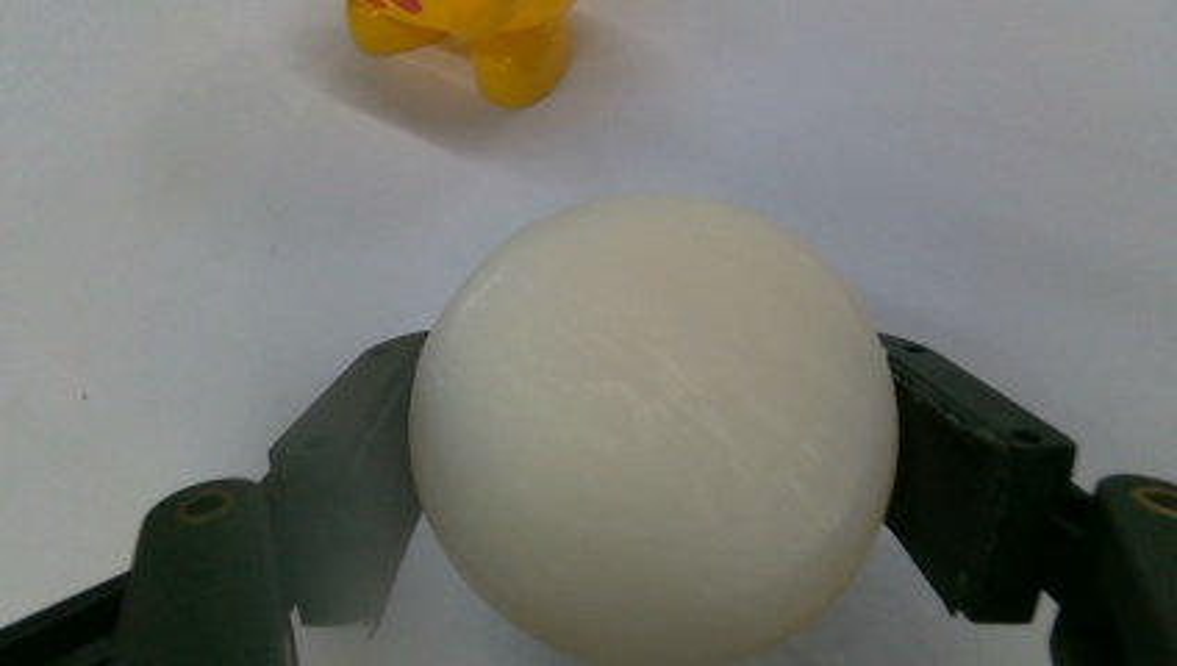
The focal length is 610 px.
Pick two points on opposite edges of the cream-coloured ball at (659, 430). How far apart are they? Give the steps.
True size ≈ 6.1 cm
Endpoints: (412, 430), (895, 430)
Apparent size = 895 - 412 = 483 px
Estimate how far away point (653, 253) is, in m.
0.08
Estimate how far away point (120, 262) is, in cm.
19.0
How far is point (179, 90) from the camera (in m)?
0.23
